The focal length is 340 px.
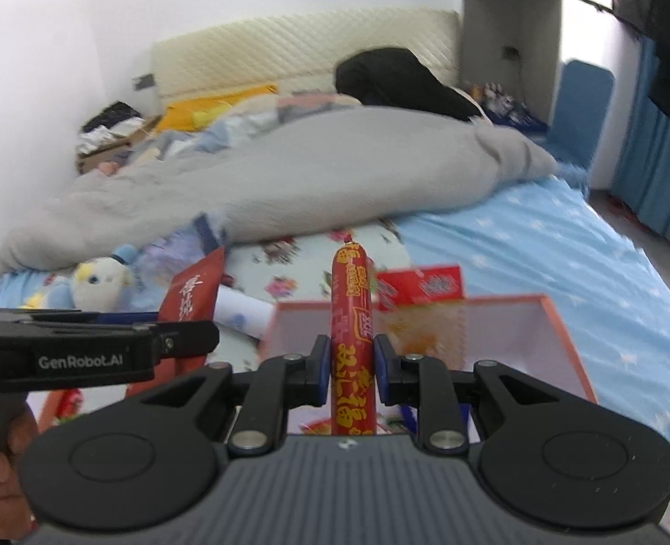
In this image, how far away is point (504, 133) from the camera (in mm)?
742

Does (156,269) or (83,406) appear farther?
(156,269)

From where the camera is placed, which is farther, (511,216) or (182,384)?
(511,216)

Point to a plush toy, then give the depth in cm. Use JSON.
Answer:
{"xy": [96, 278], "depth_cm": 49.3}

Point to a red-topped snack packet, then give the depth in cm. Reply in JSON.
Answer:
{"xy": [421, 308], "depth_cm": 37.1}

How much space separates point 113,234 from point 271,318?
515 millimetres

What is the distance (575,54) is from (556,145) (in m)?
0.550

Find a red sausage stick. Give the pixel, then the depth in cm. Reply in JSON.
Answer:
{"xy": [352, 340], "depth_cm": 13.7}

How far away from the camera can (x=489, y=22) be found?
1.415 metres

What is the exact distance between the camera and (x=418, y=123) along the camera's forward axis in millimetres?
844

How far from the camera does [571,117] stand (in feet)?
4.113

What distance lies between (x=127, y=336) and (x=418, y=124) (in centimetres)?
90.3

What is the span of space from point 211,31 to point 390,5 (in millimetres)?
1021

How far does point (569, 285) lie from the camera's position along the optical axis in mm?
503

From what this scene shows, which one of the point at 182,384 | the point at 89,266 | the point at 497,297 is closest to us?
the point at 182,384

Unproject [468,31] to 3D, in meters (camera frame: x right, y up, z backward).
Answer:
(0.761, 1.394, -1.471)

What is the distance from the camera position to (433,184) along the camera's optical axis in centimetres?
68.3

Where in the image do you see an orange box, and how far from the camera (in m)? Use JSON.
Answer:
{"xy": [567, 340], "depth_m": 0.300}

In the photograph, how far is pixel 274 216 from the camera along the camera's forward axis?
65.9 centimetres

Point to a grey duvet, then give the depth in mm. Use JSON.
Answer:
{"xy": [299, 180], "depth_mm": 702}

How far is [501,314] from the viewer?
37.6 centimetres

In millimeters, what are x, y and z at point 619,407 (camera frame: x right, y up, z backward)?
(387, -192, -312)
